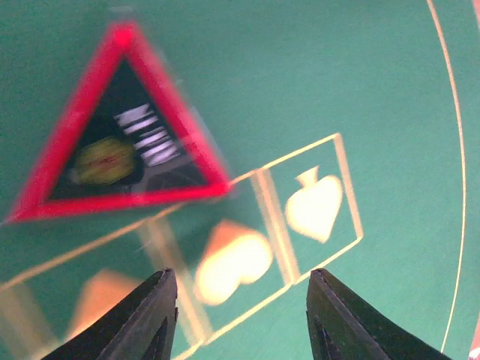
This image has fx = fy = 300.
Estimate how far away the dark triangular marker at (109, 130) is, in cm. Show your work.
Physical size ≈ 4.9 cm
Opposite edges: (99, 47), (119, 208)
Size in pixels = √((119 − 99)² + (208 − 47)²) = 162 px
Distance = focal length × physical size / size in pixels = 300 × 4.9 / 162 = 9.1 cm
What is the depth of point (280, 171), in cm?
12.2
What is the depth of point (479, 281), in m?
0.202
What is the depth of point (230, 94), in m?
0.109
